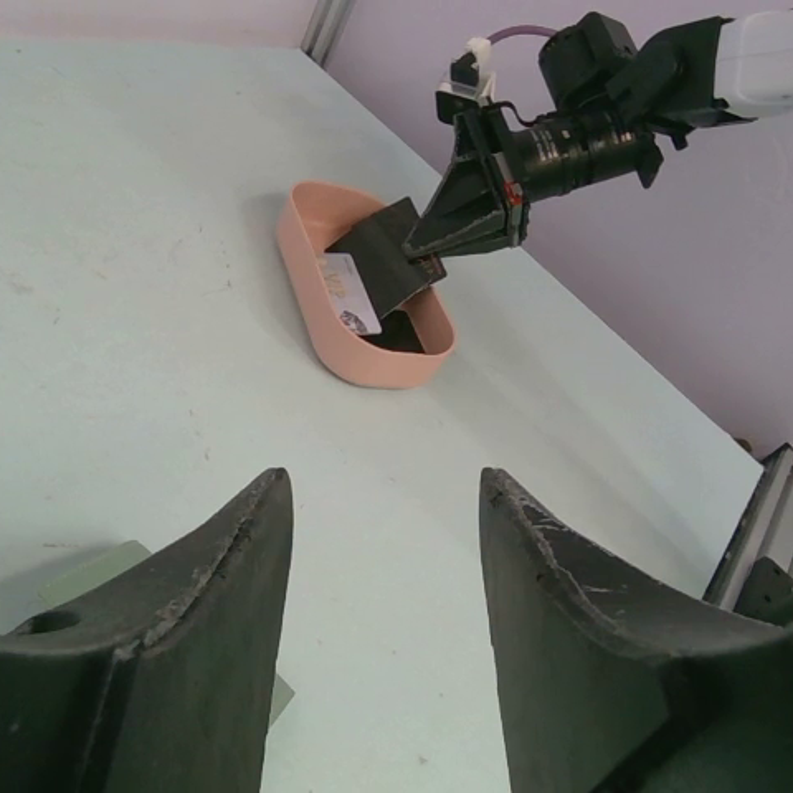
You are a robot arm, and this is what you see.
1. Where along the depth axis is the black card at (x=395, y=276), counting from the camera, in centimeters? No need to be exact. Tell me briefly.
Roughly 56cm from the viewpoint.
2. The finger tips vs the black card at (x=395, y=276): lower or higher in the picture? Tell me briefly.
The finger tips are lower in the picture.
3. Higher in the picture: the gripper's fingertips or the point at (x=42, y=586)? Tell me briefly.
The gripper's fingertips are higher in the picture.
